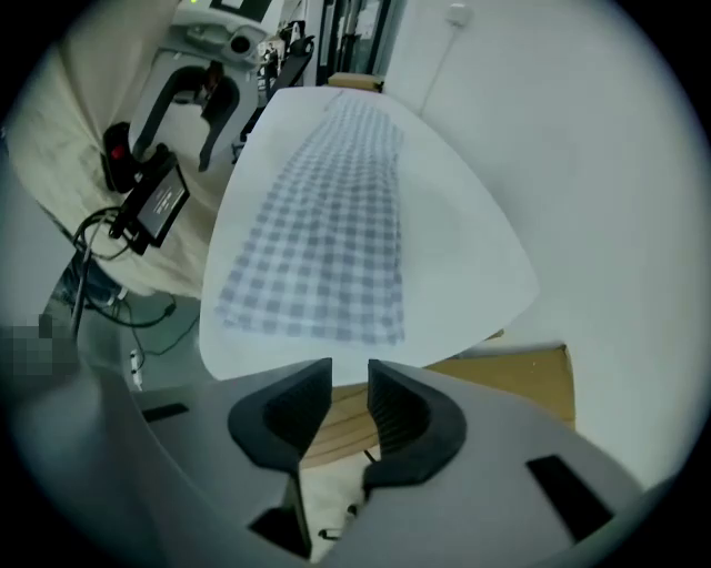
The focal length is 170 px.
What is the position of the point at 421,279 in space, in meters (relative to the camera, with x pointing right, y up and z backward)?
(0.087, 0.001, -0.199)

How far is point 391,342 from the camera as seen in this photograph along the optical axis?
0.163 metres

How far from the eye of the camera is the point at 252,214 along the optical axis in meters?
0.198

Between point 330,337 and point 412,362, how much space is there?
3.51 inches

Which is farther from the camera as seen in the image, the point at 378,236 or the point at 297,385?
the point at 378,236

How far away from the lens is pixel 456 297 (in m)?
0.199

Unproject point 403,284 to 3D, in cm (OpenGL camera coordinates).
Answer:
(6.1, -0.6, -19.1)

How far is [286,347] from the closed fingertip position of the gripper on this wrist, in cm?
6.8

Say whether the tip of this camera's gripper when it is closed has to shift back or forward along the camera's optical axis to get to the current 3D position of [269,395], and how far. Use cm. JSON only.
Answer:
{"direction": "back", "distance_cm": 4.8}

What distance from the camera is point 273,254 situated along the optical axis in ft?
0.588

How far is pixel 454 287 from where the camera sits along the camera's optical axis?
0.672 feet

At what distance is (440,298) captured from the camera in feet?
0.634

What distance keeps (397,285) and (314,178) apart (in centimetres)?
21.0

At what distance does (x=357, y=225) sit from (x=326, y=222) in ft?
0.133

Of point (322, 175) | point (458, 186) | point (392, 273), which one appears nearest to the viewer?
point (392, 273)

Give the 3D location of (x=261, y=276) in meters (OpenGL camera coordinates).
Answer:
(-0.097, 0.003, -0.167)

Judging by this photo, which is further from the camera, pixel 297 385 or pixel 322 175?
pixel 322 175

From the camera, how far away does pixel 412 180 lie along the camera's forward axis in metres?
0.288

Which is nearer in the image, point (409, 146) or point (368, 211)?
point (368, 211)

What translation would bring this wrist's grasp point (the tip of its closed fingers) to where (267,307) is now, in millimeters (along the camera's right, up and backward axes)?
(-78, 25, -49)

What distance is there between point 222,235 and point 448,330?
0.303m

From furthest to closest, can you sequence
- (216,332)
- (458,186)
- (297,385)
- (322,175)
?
1. (458,186)
2. (322,175)
3. (216,332)
4. (297,385)

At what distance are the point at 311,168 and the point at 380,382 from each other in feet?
1.026

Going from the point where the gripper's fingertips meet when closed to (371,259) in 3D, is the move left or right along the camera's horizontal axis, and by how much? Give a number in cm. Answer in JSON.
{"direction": "right", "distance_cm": 3.0}

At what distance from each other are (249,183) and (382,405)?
322mm

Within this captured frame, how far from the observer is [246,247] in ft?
0.584

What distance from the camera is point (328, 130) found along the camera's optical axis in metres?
0.329
